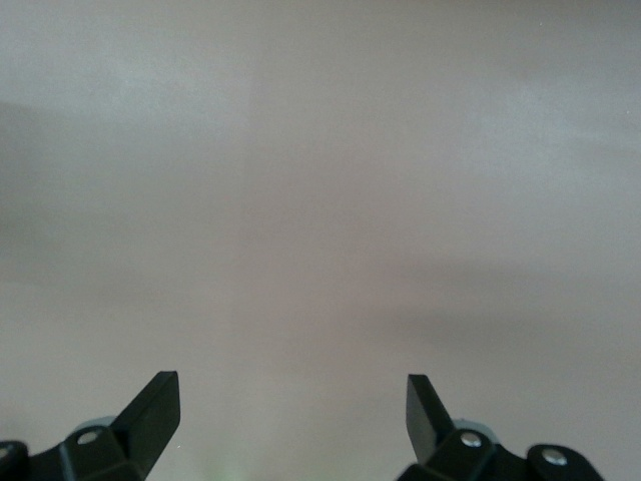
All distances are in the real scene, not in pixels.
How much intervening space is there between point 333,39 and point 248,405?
0.546 m

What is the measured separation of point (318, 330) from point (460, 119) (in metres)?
0.360

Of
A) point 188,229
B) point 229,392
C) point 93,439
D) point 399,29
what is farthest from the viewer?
point 229,392

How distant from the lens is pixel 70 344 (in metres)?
0.583

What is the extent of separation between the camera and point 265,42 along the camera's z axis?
1.654ft

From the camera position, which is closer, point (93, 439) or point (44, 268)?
point (93, 439)

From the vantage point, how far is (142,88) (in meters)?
0.514

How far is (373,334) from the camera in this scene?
58.3 centimetres

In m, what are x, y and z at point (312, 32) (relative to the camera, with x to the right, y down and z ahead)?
(-0.013, -0.273, 0.502)

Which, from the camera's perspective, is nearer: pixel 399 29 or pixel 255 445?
pixel 399 29

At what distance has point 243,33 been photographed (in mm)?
502

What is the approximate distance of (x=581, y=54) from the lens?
1.671ft

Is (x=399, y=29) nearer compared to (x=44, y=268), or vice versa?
(x=399, y=29)

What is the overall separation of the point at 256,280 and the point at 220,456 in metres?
0.305

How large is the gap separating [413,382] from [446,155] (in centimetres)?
44.7

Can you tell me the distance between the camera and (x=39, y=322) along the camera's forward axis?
0.576m

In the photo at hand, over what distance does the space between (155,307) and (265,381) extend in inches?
7.90

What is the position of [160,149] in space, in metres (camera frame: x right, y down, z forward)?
(-0.223, -0.127, 0.530)

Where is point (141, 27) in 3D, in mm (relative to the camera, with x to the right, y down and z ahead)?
(-236, -279, 499)

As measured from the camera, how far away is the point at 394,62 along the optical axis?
51.0 cm

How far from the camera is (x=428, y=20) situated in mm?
500

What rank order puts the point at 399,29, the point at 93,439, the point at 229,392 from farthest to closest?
1. the point at 229,392
2. the point at 399,29
3. the point at 93,439

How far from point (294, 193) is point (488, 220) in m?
0.278
